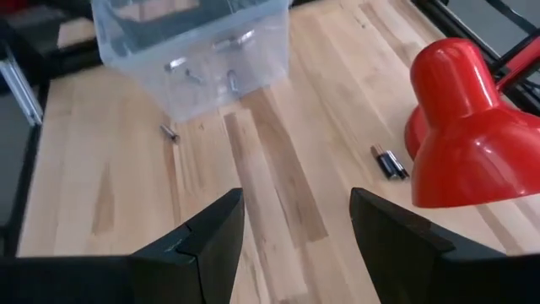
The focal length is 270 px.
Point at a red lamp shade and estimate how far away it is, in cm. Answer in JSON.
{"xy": [477, 160], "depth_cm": 19.4}
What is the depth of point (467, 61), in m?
0.214
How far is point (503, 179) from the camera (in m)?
0.183
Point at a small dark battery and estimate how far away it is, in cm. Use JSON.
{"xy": [381, 156], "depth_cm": 36.4}
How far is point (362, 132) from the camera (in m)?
0.397
